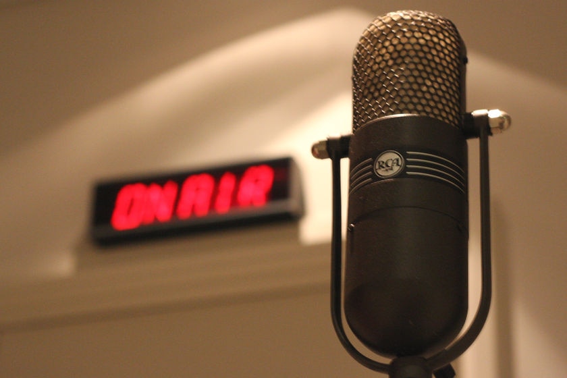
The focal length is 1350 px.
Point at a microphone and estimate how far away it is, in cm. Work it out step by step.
Location: (406, 186)
Edges: (403, 354), (412, 11)
Size in pixels = √((412 − 403)² + (354 − 11)²) = 343 px
True size ≈ 23.2 cm
Depth = focal length × true size / size in pixels = 1350 × 23.2 / 343 = 91.3 cm
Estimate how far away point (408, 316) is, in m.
0.871
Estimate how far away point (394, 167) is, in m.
0.917
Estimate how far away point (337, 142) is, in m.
0.998
